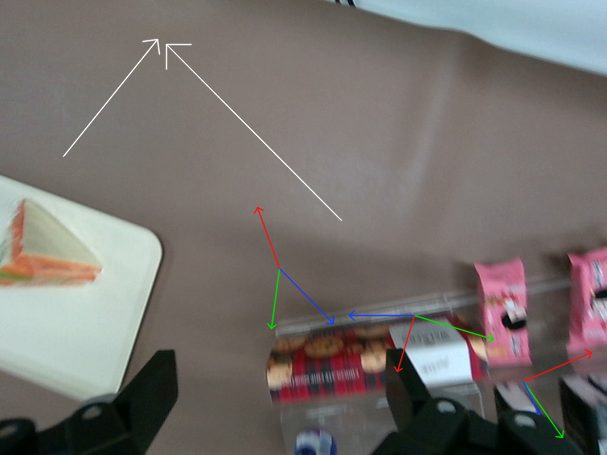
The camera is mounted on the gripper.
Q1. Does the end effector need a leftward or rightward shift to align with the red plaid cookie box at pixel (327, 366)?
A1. Right.

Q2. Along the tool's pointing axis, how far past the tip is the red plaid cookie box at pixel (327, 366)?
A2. 0.225 meters.

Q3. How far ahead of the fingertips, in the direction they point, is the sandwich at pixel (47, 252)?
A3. 0.304 meters.

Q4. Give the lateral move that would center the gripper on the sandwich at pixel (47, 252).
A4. 0.322 meters to the left.

